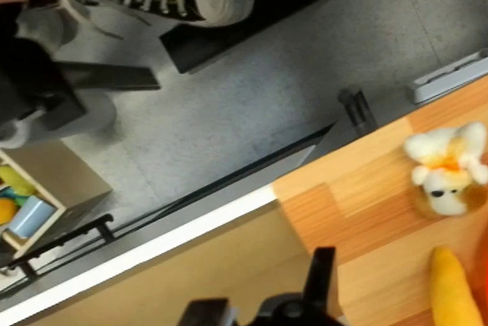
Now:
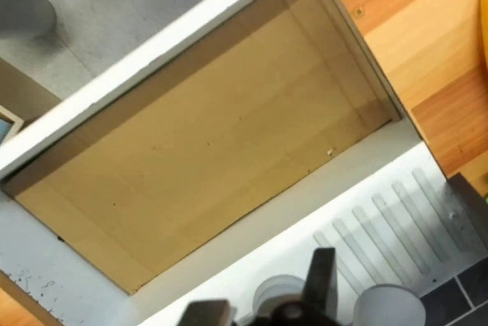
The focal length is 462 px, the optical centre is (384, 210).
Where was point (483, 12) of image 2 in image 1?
[433, 269]
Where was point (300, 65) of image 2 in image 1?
[282, 254]
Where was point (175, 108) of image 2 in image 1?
[167, 276]
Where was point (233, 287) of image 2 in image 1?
out of view
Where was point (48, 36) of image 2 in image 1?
[107, 130]
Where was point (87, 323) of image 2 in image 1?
out of view
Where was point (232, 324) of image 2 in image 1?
on the gripper
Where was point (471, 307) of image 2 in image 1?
out of view
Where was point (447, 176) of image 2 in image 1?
out of view
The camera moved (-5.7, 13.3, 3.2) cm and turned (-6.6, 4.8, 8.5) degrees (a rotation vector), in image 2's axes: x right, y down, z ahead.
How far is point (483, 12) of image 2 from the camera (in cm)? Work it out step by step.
In image 1: (433, 269)
Lens distortion: small
Corrected for the turn = (433, 269) rotated by (6.6, -4.8, -8.5) degrees = (398, 211)
Shift in y = 211 - 12 = 199 px
Pixels from centre = 211 - 210 = 1 px
Depth = (focal length * move down - pixels from centre * move ahead) / shift = (462 * 13.3 - 1 * 3.2) / 199 = (6144.6 - 3.2) / 199 = 6141.4 / 199 = 30.9 cm
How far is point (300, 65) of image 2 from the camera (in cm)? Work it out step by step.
In image 1: (282, 254)
Lens distortion: small
Corrected for the turn = (282, 254) rotated by (6.6, -4.8, -8.5) degrees = (245, 219)
Shift in y = 219 - 65 = 154 px
Pixels from centre = 219 - 210 = 9 px
Depth = (focal length * move down - pixels from centre * move ahead) / shift = (462 * 13.3 - 9 * 3.2) / 154 = (6144.6 - 28.8) / 154 = 6115.8 / 154 = 39.7 cm
